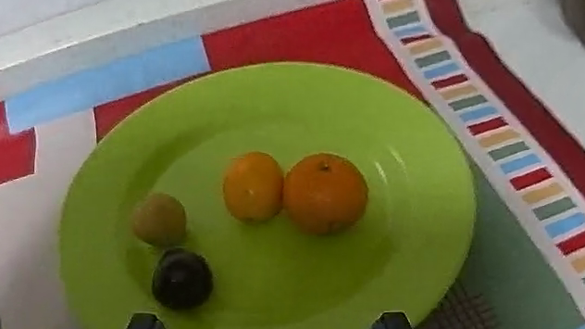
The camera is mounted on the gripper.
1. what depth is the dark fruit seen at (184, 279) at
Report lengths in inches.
~9.9 inches
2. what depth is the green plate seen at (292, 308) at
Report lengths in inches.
~10.2 inches
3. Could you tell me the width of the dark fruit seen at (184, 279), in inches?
~1.1 inches
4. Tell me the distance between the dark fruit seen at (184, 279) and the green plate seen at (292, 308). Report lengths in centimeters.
~5.2 centimeters
